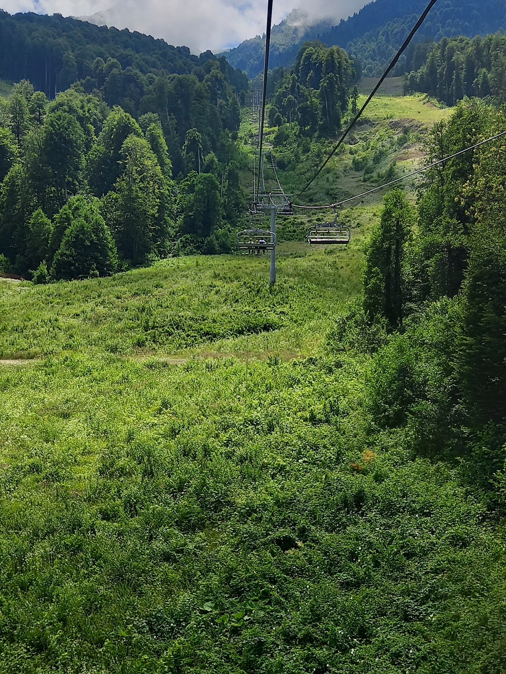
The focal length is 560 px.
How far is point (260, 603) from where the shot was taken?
12.5 metres

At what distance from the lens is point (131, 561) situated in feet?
47.6

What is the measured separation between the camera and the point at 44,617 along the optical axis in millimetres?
12440

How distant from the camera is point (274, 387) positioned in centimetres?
2940

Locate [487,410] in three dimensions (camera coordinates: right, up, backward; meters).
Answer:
(8.39, -2.67, -19.66)

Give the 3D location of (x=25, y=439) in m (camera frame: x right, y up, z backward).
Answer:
(-9.49, -4.38, -23.76)

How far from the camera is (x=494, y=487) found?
53.7 ft

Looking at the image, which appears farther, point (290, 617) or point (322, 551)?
point (322, 551)

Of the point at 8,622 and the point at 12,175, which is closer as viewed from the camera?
the point at 8,622

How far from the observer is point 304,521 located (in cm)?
1602

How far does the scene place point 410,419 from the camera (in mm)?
21715

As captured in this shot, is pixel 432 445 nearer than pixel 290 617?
No

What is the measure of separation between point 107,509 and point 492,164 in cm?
3234

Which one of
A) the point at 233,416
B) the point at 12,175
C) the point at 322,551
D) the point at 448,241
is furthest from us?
the point at 12,175

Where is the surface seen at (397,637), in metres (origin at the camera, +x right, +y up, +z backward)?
(3.01, -6.28, -11.10)

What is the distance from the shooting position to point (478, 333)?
20491 mm

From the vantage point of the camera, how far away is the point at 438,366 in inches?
923

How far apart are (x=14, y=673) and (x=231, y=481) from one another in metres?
9.10

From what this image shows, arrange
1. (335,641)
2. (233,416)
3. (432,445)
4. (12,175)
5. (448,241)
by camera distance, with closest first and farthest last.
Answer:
(335,641)
(432,445)
(233,416)
(448,241)
(12,175)

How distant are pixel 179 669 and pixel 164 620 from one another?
4.99ft

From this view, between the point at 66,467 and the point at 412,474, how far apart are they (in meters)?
12.6

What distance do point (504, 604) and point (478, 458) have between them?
22.8 ft

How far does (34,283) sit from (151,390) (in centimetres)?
4905
